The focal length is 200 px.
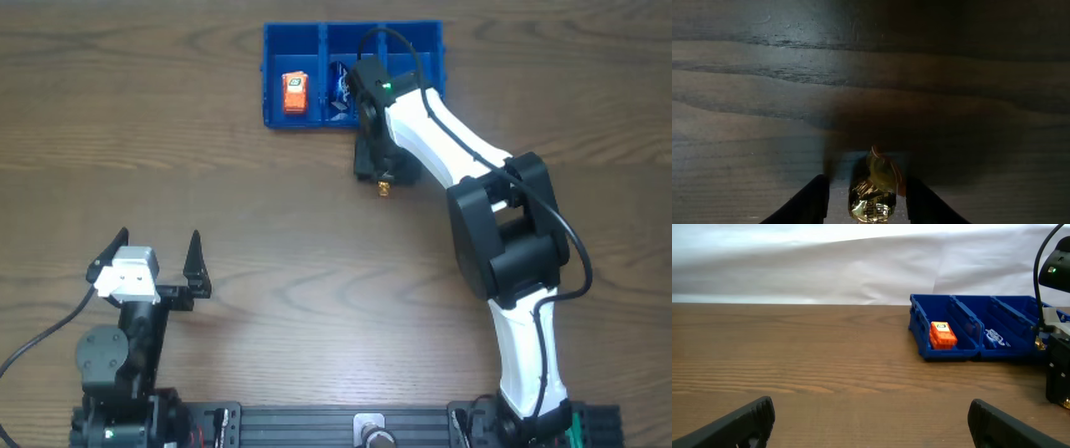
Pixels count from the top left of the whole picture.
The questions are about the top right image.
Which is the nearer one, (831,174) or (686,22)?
(686,22)

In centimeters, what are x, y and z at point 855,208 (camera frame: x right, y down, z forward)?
(-0.6, 4.0, 8.7)

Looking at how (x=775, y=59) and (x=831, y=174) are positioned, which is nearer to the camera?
(x=775, y=59)

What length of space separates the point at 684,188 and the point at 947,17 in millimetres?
146

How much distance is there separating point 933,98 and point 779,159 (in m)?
0.075

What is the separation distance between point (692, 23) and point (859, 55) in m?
0.060

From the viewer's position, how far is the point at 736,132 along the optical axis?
3.55 inches

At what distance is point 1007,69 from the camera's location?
0.254 feet

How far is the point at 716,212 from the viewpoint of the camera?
0.366 ft

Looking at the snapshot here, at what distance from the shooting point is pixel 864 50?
75 millimetres

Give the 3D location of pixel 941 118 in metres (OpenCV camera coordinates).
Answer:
(0.031, 0.002, 0.087)

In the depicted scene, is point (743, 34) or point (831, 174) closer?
point (743, 34)

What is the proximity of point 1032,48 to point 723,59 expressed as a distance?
0.380 feet

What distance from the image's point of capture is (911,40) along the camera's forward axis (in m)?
0.074

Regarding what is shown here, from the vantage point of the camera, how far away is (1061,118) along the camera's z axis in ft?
0.281

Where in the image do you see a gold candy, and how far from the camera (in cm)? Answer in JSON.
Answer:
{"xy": [872, 196], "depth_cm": 8.5}

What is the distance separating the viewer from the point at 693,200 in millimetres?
108

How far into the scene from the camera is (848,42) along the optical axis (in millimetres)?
74
